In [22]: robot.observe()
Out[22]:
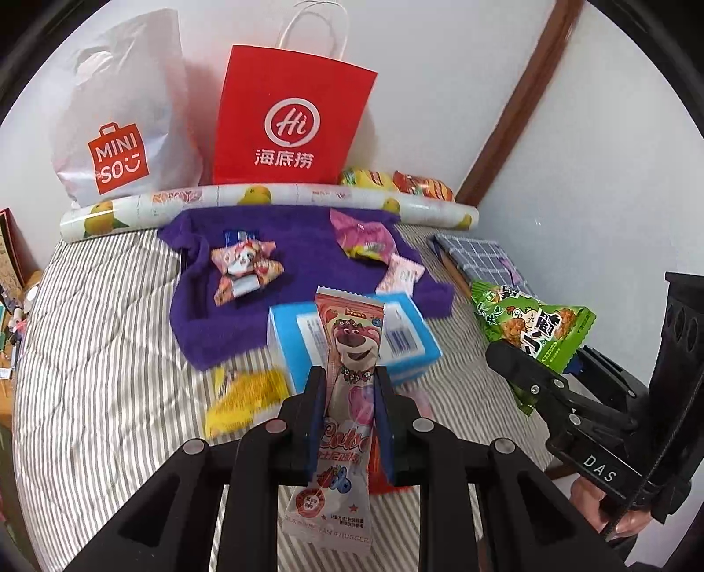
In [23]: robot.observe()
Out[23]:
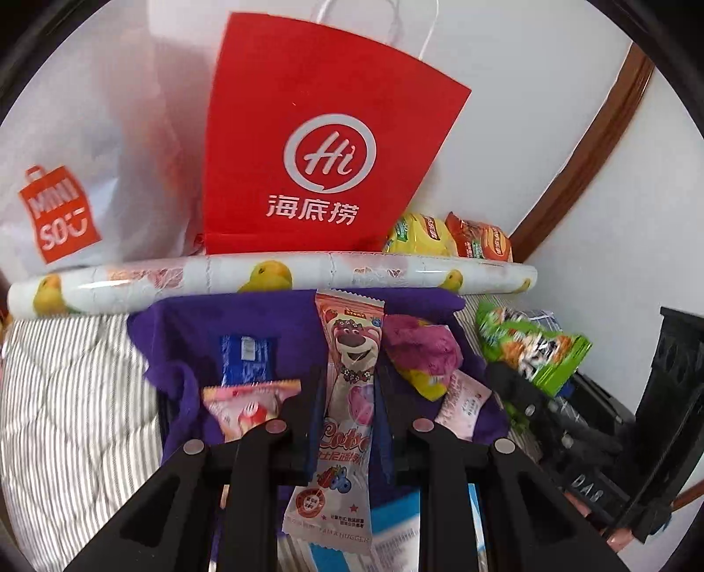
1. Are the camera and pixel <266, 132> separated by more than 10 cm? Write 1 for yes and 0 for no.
1
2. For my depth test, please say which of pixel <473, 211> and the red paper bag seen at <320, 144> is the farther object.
pixel <473, 211>
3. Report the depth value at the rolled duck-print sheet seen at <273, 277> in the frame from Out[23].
24.5 cm
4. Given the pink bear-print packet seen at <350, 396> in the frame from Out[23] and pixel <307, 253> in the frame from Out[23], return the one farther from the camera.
pixel <307, 253> in the frame from Out[23]
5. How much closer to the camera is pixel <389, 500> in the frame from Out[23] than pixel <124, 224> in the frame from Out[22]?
12.2 cm
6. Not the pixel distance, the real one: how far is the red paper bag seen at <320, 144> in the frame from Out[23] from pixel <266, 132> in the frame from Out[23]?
4.9 cm
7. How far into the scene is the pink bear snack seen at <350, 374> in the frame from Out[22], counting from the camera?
10.8 cm
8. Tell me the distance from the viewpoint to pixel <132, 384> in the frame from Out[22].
19.0 cm
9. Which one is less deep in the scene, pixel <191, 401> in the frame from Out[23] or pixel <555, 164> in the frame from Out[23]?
pixel <191, 401> in the frame from Out[23]
